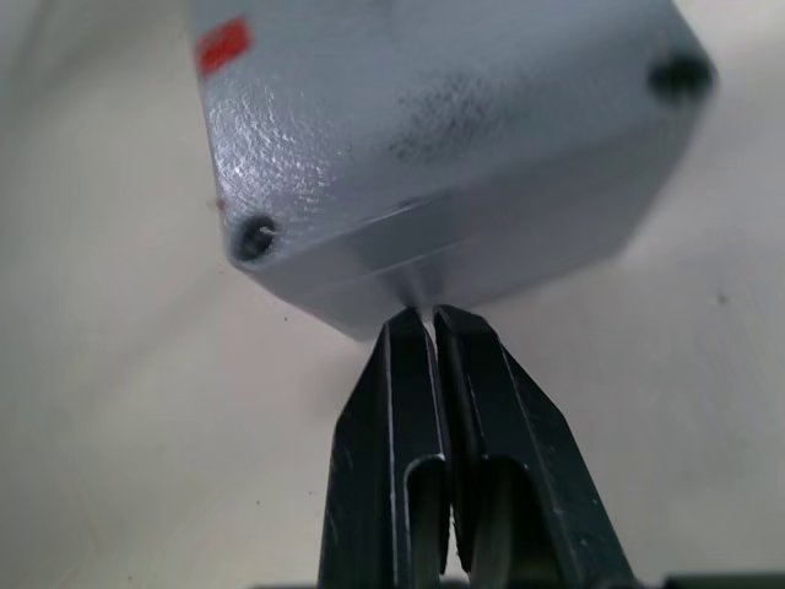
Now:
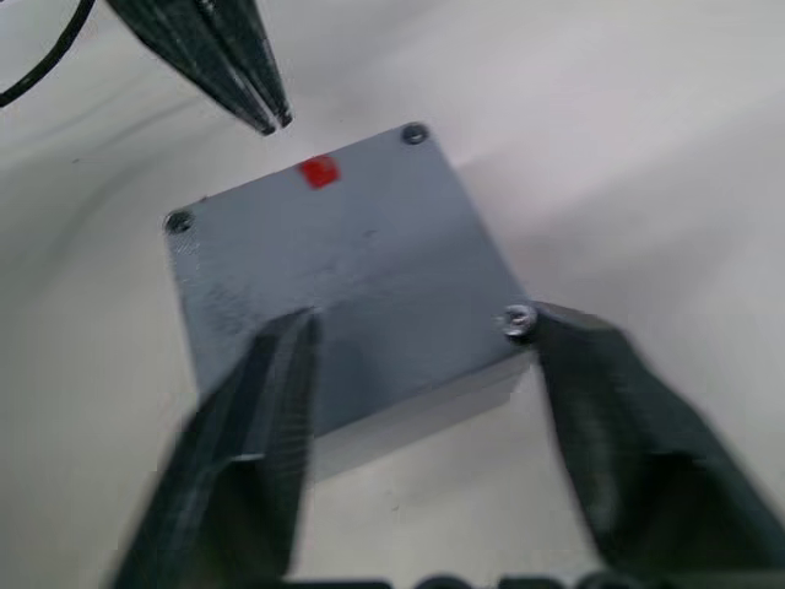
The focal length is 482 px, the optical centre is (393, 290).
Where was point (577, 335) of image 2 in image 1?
on the gripper
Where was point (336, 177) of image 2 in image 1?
out of view
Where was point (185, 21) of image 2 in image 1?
out of view
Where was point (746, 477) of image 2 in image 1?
on the gripper
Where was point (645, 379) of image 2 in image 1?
on the gripper
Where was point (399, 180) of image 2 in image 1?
out of view
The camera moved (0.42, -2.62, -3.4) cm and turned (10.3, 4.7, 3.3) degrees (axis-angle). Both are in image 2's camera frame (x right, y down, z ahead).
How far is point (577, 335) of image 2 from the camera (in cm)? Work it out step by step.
In image 1: it moves with the camera, so can't triangulate
Depth ≈ 8.5 cm
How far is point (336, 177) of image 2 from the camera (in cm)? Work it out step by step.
In image 1: out of view, so can't triangulate
Depth ≈ 13.1 cm
